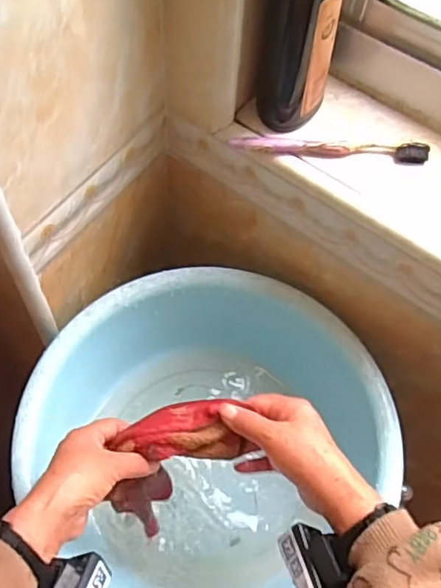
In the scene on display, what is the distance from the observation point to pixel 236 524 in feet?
2.176

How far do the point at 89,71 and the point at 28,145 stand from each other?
7.7 centimetres

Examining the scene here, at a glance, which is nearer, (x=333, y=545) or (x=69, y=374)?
(x=333, y=545)

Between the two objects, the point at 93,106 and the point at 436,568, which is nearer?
the point at 436,568

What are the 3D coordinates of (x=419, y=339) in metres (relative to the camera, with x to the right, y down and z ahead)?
(0.204, 0.048, 0.616)

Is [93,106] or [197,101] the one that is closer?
[93,106]

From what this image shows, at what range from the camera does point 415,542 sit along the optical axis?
39.0cm

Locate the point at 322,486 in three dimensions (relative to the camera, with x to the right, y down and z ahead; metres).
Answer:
(0.078, 0.147, 0.449)

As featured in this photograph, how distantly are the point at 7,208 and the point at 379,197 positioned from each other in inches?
12.63

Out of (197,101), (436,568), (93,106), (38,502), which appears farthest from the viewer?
(197,101)

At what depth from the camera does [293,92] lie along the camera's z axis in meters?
0.544

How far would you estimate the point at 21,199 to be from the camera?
0.491 meters

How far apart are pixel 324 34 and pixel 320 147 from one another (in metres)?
0.094

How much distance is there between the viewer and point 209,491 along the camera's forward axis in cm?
67.5

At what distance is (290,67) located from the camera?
526 millimetres

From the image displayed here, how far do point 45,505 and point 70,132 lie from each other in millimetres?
298

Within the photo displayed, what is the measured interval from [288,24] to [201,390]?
424 mm

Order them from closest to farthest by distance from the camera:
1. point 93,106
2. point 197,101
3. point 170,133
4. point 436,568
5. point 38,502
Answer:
point 436,568 < point 38,502 < point 93,106 < point 197,101 < point 170,133

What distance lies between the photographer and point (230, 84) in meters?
0.533

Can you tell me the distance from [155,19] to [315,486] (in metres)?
0.410

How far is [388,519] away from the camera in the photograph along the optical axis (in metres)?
0.425

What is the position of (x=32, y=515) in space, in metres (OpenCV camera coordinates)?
(-0.137, 0.162, 0.421)

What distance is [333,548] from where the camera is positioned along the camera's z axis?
435 mm
